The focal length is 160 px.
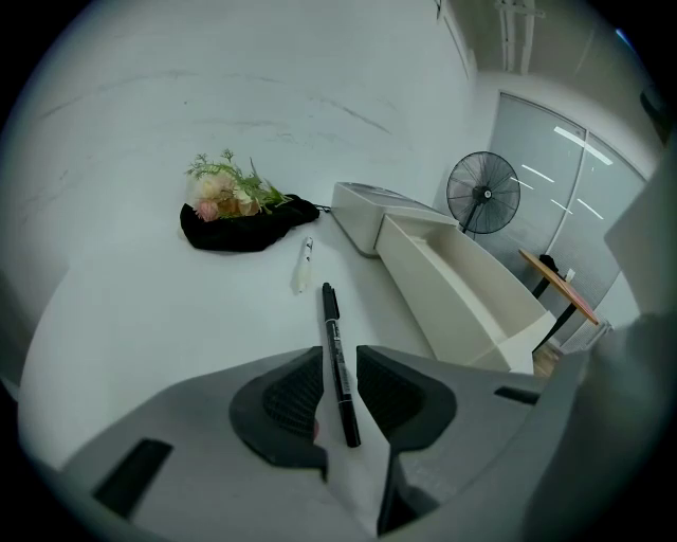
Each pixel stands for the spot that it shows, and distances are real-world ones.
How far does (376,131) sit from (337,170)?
0.788 feet

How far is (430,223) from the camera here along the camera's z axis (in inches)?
10.15

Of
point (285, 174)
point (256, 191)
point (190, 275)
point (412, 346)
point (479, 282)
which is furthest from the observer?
point (285, 174)

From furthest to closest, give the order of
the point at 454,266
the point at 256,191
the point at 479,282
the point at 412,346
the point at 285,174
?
1. the point at 285,174
2. the point at 256,191
3. the point at 454,266
4. the point at 479,282
5. the point at 412,346

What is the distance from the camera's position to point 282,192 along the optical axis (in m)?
0.40

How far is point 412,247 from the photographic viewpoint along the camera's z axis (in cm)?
16.1

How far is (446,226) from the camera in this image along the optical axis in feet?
0.87

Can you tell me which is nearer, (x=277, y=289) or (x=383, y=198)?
(x=277, y=289)

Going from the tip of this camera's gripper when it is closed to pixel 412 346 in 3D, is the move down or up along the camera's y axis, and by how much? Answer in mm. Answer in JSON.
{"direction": "down", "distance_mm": 20}

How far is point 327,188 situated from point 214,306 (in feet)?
1.56

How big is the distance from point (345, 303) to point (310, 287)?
4.5 centimetres

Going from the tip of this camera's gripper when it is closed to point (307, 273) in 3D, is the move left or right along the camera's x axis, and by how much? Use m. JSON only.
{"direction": "left", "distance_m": 0.048}

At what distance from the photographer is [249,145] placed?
273 mm

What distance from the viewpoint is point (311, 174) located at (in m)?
0.42

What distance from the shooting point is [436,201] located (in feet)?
4.68

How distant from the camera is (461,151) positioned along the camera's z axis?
1338 millimetres

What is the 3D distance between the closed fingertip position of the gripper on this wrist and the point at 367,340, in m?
0.03

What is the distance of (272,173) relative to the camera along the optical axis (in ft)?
1.14

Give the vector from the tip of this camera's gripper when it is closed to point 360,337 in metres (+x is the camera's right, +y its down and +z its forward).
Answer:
(0.011, 0.008, 0.029)

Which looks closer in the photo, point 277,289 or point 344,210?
point 277,289

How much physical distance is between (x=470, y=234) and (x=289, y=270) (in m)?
2.24

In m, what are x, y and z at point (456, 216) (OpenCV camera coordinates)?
(1.195, -0.548, 1.383)

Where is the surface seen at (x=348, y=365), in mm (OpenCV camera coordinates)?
(8, 79, 121)

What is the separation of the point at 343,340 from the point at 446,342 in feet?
0.29

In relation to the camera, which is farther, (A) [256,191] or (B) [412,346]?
(A) [256,191]

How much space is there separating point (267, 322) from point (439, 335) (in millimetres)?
154

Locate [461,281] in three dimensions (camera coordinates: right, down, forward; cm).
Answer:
(19.8, 1.8, 22.3)
